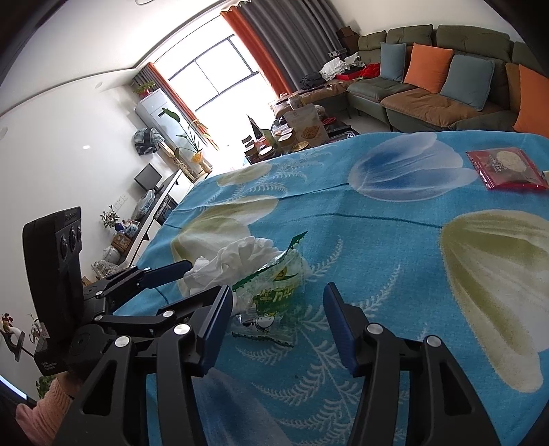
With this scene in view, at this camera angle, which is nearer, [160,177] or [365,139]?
[365,139]

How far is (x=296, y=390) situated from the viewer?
0.10 meters

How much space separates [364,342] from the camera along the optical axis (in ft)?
0.23

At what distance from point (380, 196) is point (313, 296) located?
0.10 meters

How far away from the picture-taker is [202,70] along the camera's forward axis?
2.60 metres

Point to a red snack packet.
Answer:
[505,167]

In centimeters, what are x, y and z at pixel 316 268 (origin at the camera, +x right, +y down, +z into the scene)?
(2.8, 2.1, 14.3)

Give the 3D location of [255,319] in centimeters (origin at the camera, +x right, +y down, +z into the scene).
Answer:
(-1.4, 5.4, 13.3)

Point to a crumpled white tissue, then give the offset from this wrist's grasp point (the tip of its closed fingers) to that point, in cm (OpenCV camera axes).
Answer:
[241,258], offset (-2.8, -2.1, 2.9)

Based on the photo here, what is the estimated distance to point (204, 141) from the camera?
3.15 metres

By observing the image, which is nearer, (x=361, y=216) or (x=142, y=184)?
(x=361, y=216)

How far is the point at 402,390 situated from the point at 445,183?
15.2 cm

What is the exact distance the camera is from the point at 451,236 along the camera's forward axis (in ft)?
0.33

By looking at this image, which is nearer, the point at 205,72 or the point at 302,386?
the point at 302,386

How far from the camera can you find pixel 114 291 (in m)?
0.14

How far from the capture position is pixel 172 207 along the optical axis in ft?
7.30

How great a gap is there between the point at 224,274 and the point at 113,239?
211.5 cm

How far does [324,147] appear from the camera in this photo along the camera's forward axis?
0.810 ft

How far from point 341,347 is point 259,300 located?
0.221 feet
